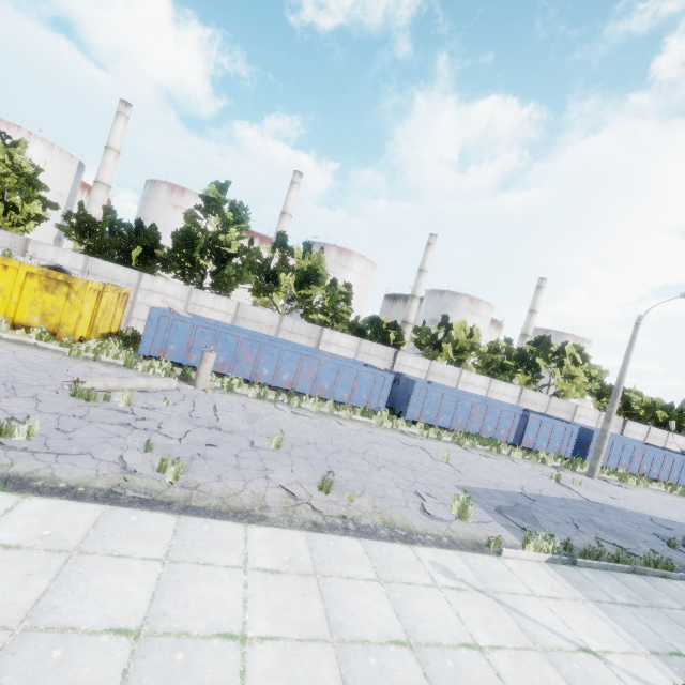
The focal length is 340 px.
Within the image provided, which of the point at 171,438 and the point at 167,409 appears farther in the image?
the point at 167,409

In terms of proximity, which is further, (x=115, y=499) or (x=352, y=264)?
(x=352, y=264)

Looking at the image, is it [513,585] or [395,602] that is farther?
[513,585]

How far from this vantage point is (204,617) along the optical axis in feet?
12.0

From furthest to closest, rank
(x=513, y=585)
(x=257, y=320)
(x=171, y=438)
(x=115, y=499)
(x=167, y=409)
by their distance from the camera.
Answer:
(x=257, y=320) → (x=167, y=409) → (x=171, y=438) → (x=513, y=585) → (x=115, y=499)

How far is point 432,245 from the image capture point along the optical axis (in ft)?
195

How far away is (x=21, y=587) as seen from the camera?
11.2ft

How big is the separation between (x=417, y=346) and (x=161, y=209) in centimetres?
3987

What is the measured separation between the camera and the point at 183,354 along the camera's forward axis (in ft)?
49.5

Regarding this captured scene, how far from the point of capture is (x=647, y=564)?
836cm

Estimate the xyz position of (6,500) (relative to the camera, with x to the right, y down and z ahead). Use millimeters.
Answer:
(-4397, 2069, 4488)

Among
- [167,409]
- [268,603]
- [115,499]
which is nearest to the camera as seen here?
[268,603]

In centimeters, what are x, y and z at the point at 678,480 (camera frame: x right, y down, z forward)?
(2350, 963, 2398)

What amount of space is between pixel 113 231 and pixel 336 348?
1812 centimetres

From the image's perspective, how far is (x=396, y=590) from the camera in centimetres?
498

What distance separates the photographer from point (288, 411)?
13.3 meters

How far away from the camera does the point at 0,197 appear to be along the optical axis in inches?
793

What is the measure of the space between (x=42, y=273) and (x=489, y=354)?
29744 mm

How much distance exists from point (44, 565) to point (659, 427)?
169 ft

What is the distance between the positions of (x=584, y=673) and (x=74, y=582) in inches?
248

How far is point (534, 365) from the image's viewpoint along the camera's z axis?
3491 centimetres

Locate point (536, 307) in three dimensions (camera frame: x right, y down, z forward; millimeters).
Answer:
(36832, -6595, 64938)

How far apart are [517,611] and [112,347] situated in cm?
1461
